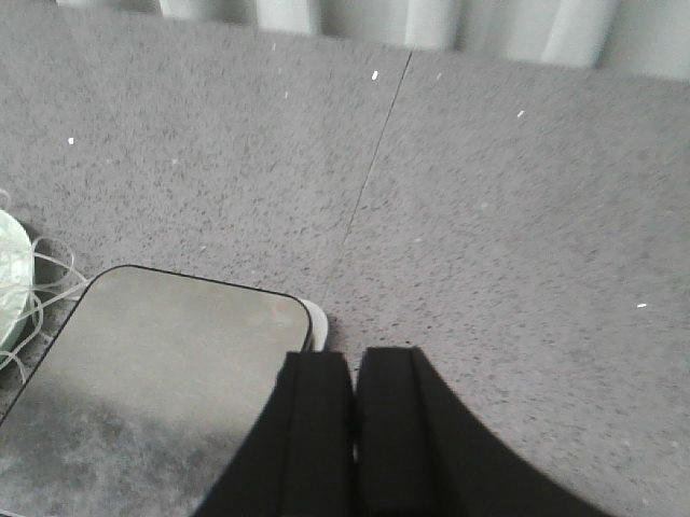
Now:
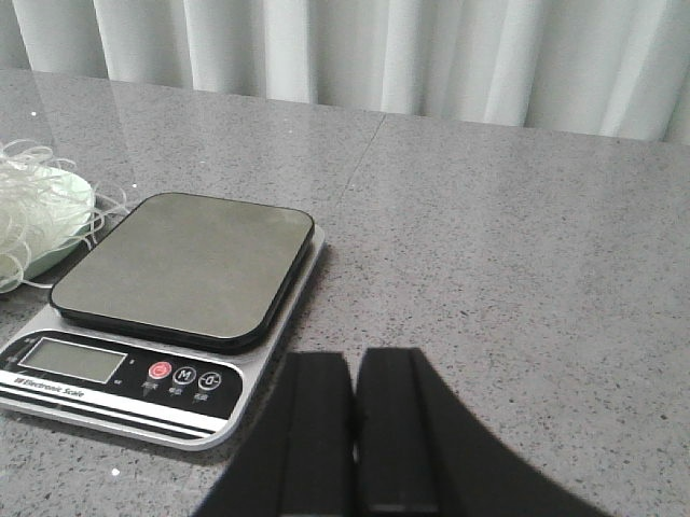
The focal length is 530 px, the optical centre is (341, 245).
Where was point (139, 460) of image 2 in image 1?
out of view
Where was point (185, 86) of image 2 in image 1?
[152, 10]
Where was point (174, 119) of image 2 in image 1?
[137, 77]
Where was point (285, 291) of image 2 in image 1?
hidden
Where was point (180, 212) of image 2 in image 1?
[136, 309]
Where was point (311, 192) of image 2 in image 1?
[312, 214]
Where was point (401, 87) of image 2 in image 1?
[433, 15]
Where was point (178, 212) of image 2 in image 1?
[133, 309]
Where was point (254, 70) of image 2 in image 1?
out of view
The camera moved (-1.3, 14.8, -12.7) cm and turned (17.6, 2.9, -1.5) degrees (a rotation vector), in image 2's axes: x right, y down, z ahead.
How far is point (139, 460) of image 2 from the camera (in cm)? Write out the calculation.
In image 1: out of view, so can't triangulate
Depth ≈ 27.5 cm
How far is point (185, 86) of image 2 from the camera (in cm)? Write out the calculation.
In image 1: (152, 10)
Lens distortion: small
Corrected for the turn = (152, 10) rotated by (-17.6, -2.9, 1.5) degrees = (142, 179)
Shift in y = 179 − 86 = 93 px
Pixels from centre = 179 − 245 = -66 px
Depth = (focal length × move down − pixels from centre × move ahead) / shift = (530 × 14.8 − (-66) × (-12.7)) / 93 = (7844 − 838.2) / 93 = 7005.8 / 93 = 75.3 cm
